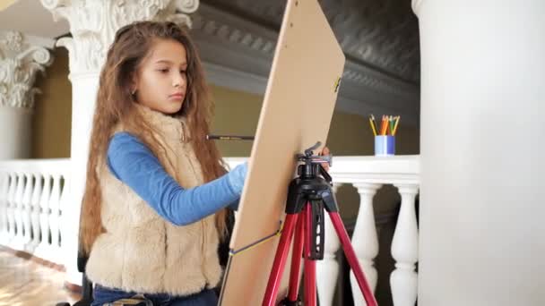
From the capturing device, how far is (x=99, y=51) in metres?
2.39

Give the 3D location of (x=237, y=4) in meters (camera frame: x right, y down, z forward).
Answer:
(-0.32, -1.32, 3.33)

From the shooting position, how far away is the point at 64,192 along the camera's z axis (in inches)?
115

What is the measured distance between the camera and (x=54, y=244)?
3066mm

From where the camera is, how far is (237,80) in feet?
13.2

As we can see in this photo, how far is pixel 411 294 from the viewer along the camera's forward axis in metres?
1.31

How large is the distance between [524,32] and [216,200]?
0.80 metres

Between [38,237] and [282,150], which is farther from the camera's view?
[38,237]

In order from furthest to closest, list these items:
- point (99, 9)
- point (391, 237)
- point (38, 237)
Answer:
point (391, 237)
point (38, 237)
point (99, 9)

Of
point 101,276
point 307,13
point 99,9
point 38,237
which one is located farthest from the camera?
point 38,237

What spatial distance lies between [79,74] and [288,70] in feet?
7.65

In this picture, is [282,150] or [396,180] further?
[396,180]

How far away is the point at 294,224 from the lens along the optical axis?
0.74 m

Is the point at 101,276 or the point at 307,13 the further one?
the point at 101,276

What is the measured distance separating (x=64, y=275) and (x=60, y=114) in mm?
2874

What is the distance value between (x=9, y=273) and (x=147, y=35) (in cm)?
283

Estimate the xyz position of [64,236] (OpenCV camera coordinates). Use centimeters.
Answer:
(-165, 66, 295)

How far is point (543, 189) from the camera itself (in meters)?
0.85

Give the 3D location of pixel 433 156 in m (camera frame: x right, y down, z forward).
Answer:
(0.46, 0.01, 1.06)

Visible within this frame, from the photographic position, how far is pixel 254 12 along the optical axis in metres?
3.48

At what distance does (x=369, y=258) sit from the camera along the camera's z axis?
56.0 inches

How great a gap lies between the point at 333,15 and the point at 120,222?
3.33 metres

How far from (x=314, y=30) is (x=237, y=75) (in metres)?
3.42
